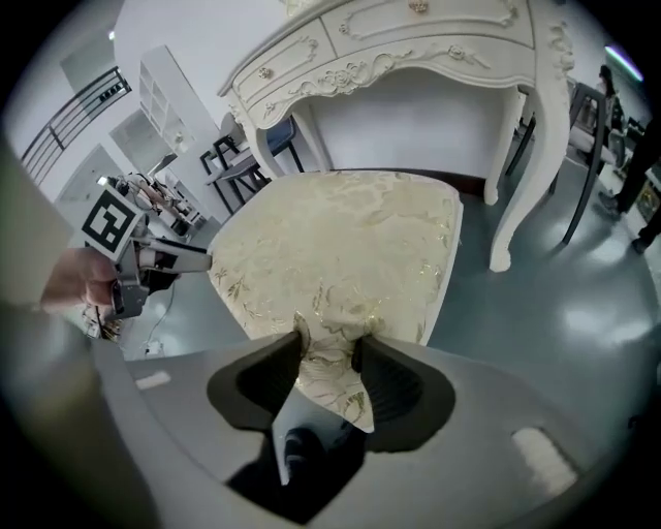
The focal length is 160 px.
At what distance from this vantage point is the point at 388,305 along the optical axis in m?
0.114

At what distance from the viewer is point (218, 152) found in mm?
761

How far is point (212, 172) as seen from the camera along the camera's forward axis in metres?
1.075

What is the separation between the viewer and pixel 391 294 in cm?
11.7

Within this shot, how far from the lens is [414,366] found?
0.061 m

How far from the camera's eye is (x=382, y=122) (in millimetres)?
573

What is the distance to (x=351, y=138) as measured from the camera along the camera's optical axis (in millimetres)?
718

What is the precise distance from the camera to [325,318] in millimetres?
114

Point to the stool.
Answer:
[340,239]

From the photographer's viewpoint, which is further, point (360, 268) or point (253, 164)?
point (253, 164)

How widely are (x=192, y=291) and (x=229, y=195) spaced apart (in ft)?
3.129

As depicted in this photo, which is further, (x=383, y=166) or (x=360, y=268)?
(x=383, y=166)

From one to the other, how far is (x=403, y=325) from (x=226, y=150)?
1.321 metres

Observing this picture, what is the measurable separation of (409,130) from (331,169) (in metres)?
0.552

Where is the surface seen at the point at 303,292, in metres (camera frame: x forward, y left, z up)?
(0.131, 0.024, -0.026)

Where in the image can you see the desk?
(413, 40)

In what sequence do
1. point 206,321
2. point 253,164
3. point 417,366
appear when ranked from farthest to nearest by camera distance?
point 206,321, point 253,164, point 417,366

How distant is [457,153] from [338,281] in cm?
85.5

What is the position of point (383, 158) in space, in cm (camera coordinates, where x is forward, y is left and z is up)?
(73.5, -28.2, 56.2)
